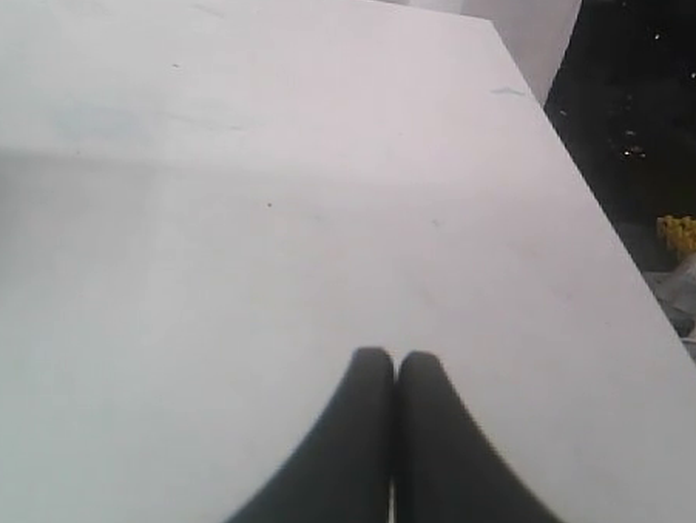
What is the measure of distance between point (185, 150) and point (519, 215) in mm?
211

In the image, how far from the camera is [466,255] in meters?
0.433

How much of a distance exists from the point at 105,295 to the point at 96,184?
0.090 m

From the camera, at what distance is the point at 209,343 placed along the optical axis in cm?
35.5

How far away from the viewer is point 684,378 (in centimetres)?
38.5

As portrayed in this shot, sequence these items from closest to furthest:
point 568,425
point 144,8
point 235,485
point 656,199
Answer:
point 235,485 < point 568,425 < point 144,8 < point 656,199

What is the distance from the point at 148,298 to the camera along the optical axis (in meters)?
0.370

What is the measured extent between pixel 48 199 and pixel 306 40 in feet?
0.926

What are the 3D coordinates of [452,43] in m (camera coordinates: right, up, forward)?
(0.094, 0.195, 0.666)

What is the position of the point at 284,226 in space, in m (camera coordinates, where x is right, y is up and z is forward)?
(-0.035, 0.020, 0.426)

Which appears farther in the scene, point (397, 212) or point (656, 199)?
point (656, 199)

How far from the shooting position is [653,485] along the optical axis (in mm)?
330

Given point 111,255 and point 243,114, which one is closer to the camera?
point 111,255

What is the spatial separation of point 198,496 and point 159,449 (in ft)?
0.085

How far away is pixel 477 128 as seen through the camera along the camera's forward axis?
0.552 m

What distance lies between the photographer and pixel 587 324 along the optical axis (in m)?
0.405

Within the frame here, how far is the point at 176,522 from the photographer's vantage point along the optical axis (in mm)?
283

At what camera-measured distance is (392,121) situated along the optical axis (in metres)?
0.540

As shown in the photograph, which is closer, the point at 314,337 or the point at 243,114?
the point at 314,337

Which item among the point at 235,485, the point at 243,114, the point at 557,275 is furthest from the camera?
the point at 243,114

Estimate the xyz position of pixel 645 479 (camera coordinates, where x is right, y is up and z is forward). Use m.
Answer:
(0.129, -0.094, 0.332)

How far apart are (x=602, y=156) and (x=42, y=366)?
127.8 cm

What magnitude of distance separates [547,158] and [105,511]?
378mm
